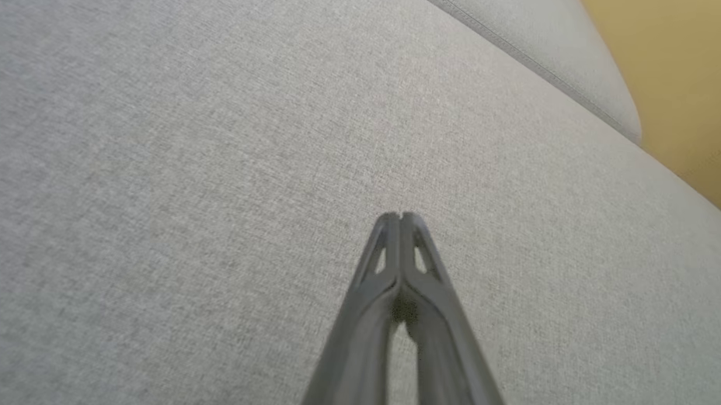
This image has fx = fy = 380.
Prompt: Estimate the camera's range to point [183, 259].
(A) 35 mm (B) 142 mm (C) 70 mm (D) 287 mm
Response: (B) 142 mm

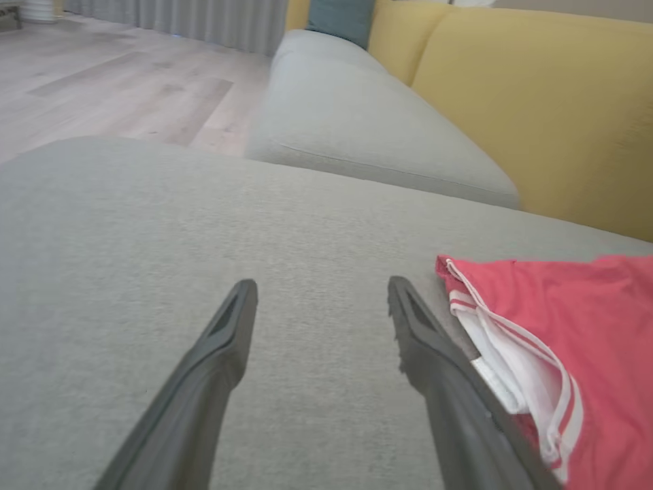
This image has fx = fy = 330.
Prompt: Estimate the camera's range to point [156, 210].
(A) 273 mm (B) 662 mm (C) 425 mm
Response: (A) 273 mm

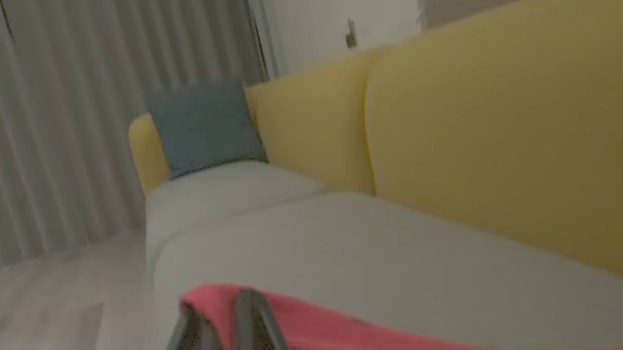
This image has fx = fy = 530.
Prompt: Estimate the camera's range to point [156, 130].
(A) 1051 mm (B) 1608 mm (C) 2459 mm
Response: (C) 2459 mm

